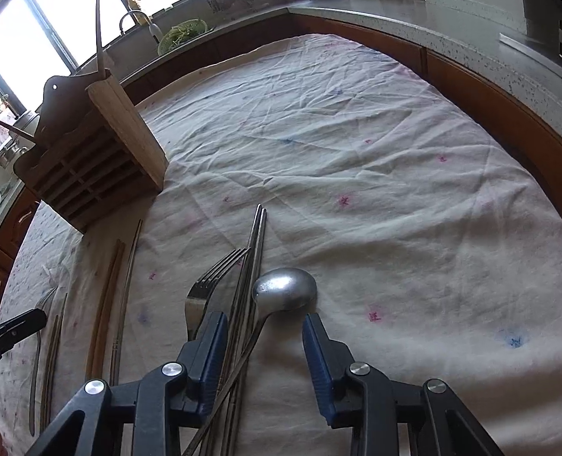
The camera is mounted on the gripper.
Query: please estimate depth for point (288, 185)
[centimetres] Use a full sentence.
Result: The estimated depth of point (288, 185) from the camera is 20.1 centimetres.
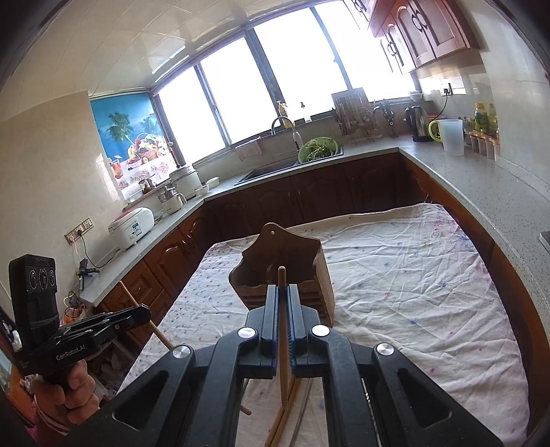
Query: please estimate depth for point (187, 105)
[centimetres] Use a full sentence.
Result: The estimated depth of point (187, 105) from the camera is 189.8 centimetres.
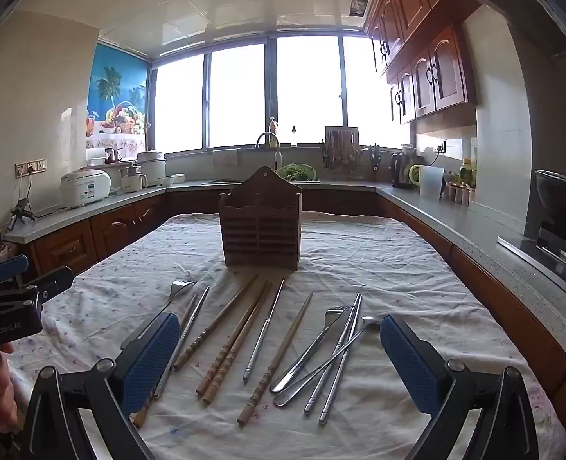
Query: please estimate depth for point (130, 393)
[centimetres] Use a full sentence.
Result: The estimated depth of point (130, 393) from the camera is 5.4 centimetres.
